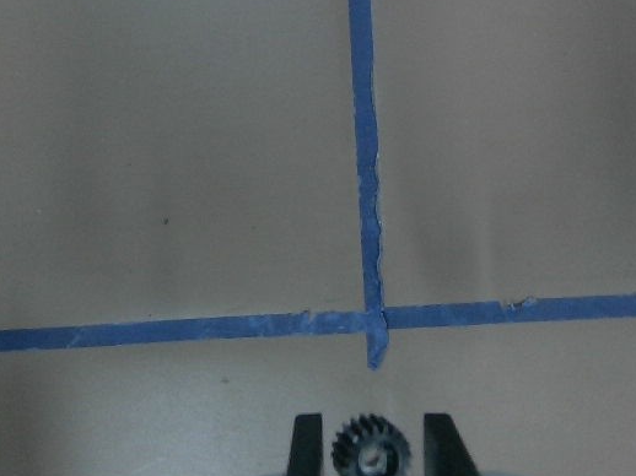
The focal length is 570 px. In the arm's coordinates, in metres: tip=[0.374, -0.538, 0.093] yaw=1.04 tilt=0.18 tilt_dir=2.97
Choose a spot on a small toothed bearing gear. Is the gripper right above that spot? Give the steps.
Small toothed bearing gear: pixel (372, 454)
Spot straight below the gripper: (372, 449)
Offset right in the image ≈ 0.000 m
Offset up in the image ≈ 0.000 m
Image right, in the arm's axes = (cos(yaw), sin(yaw)) = (cos(1.04), sin(1.04)) = (0.506, 0.862)
Image up, in the arm's axes = (-sin(yaw), cos(yaw)) = (-0.862, 0.506)
Move = offset right · image right + offset up · image up = 0.000 · (0.506, 0.862) + 0.000 · (-0.862, 0.506) = (0.000, 0.000) m
Target = tip + move = (0.374, -0.538) + (0.000, 0.000) = (0.374, -0.538) m
Length of the move = √(0.000² + 0.000²) = 0.000 m
Lined up (within 0.02 m)? 0.000 < 0.02, so yes
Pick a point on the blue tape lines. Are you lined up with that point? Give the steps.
Blue tape lines: pixel (360, 133)
Spot straight below the gripper: (372, 449)
Offset right in the image ≈ -0.002 m
Offset up in the image ≈ 0.112 m
Image right, in the arm's axes = (cos(yaw), sin(yaw)) = (cos(1.04), sin(1.04)) = (0.506, 0.862)
Image up, in the arm's axes = (-sin(yaw), cos(yaw)) = (-0.862, 0.506)
Move = offset right · image right + offset up · image up = -0.002 · (0.506, 0.862) + 0.112 · (-0.862, 0.506) = (-0.098, 0.055) m
Target = tip + move = (0.374, -0.538) + (-0.098, 0.055) = (0.276, -0.483) m
Length of the move = √((-0.098)² + 0.055²) = 0.112 m
Lined up (within 0.02 m)? 0.112 ≥ 0.02, so no
